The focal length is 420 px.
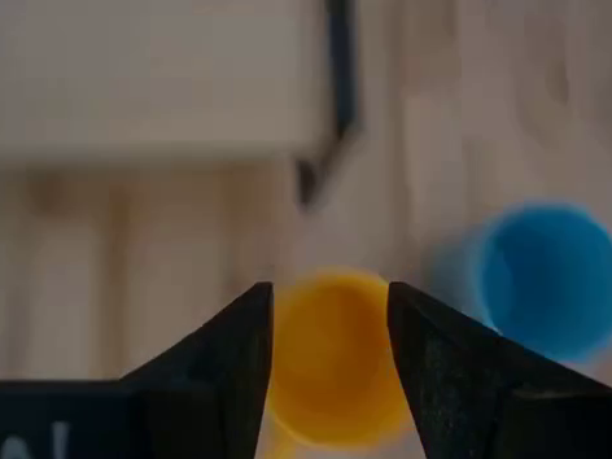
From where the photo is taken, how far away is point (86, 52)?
16.5 cm

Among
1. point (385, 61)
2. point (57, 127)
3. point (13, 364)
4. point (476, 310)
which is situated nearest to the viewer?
point (57, 127)

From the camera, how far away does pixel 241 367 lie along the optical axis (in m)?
0.070

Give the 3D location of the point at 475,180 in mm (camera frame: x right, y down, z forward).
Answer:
(135, -39, 338)

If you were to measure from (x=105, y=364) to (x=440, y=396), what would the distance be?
0.274 metres

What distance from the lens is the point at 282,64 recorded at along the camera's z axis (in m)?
0.175

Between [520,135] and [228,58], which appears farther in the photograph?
[520,135]

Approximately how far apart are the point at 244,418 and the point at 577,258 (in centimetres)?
26.2

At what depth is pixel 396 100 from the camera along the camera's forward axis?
33.9 centimetres

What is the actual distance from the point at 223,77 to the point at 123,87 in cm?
3.9

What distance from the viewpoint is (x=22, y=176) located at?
0.296 m

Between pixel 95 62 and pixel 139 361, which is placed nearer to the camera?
pixel 95 62

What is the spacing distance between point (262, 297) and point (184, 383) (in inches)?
1.51

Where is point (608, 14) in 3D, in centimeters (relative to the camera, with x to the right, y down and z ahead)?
(26.8, -19.0, 37.5)

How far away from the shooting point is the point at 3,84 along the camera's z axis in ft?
0.519

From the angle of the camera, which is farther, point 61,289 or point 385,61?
point 385,61

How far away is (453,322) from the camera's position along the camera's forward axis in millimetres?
82

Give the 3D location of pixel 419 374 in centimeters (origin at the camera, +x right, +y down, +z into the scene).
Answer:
(2.3, 3.0, 8.6)

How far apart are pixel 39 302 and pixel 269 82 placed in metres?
0.233

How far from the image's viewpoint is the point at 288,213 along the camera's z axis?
317mm

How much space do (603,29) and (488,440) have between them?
440mm

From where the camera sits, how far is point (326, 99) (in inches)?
6.90

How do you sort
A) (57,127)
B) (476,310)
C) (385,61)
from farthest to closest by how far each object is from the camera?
(385,61), (476,310), (57,127)
